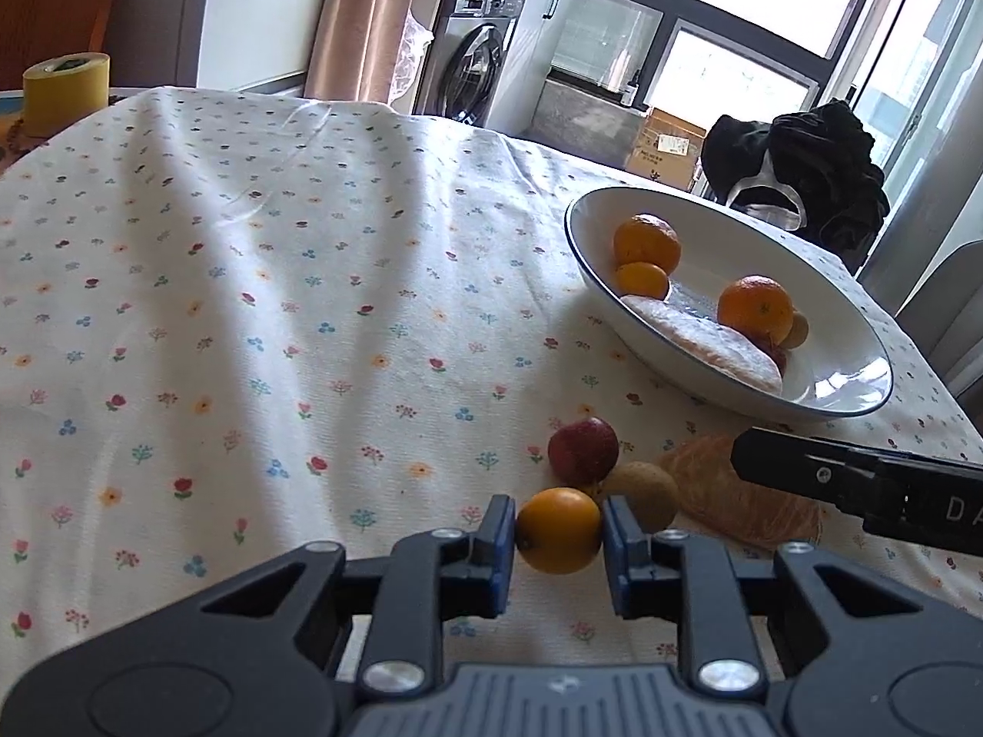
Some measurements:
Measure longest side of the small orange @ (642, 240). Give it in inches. 1.6
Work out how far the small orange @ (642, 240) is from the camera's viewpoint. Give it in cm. 31.3
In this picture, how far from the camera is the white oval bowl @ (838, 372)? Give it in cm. 31.2
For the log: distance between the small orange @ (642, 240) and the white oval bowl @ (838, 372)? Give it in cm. 14.0
